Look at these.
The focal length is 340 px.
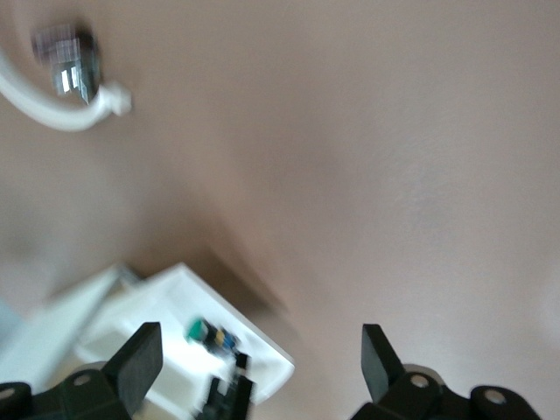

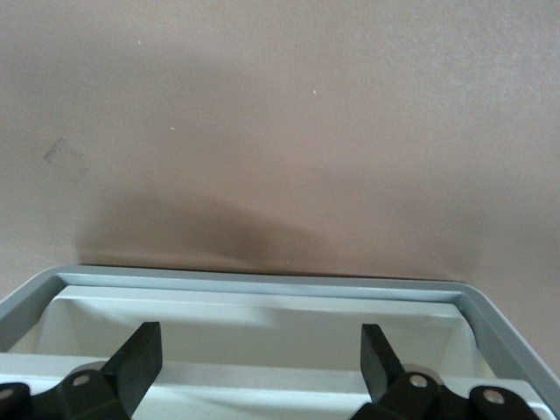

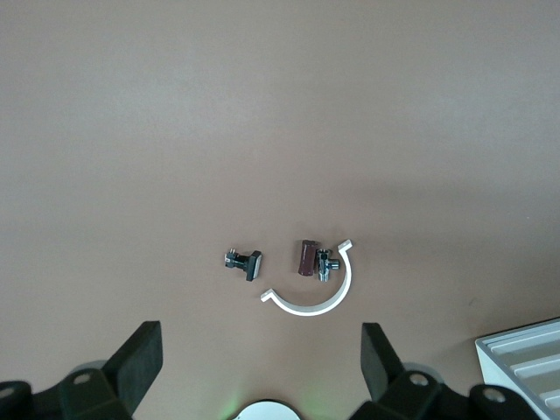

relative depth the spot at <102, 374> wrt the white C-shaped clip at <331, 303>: -52.8 cm.
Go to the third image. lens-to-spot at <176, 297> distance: 66.6 cm.
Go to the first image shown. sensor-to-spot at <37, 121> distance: 45.0 cm.
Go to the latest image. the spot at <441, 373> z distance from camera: 68.4 cm.
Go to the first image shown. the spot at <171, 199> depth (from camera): 49.1 cm.
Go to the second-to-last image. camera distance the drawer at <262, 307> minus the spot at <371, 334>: 6.6 cm.
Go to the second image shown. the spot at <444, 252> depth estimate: 21.4 cm.
